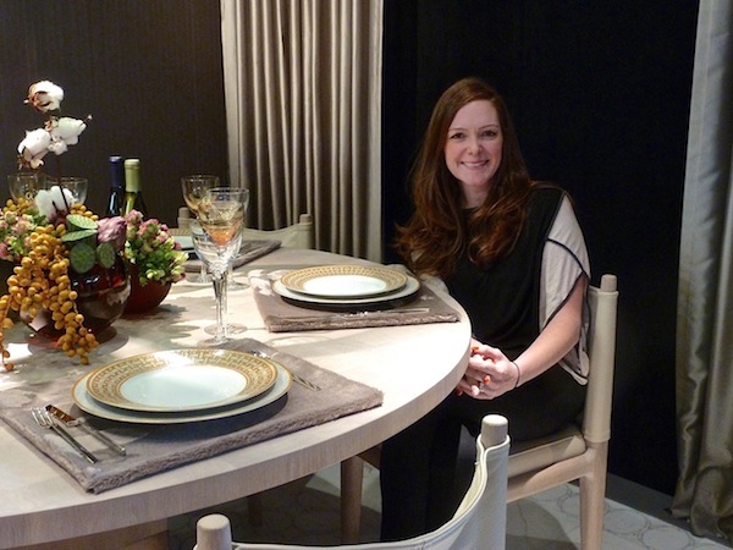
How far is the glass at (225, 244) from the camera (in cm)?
156.5
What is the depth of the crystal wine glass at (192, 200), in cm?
201.9
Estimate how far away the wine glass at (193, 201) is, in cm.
201.9
